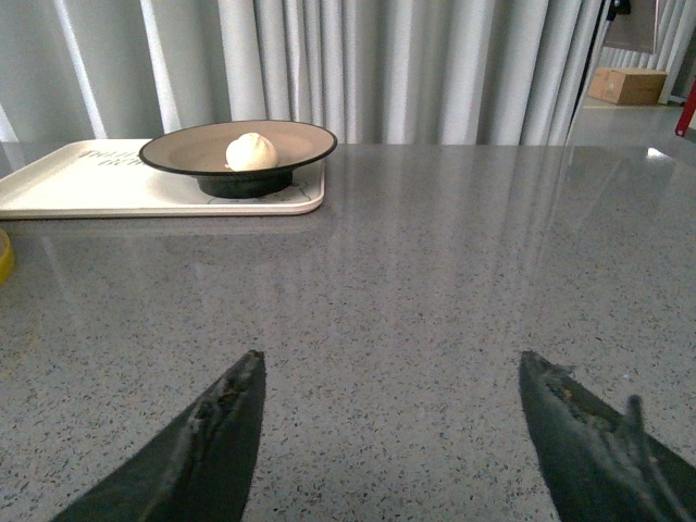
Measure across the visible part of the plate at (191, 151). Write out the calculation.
Actual size: about 18.7 cm
Edge pixels: (150, 165), (329, 153)
Apparent size = sqrt((329 - 150)^2 + (165 - 153)^2) = 179 px
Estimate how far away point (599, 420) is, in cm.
7.5
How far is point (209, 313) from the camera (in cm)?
30.9
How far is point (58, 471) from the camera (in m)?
0.201
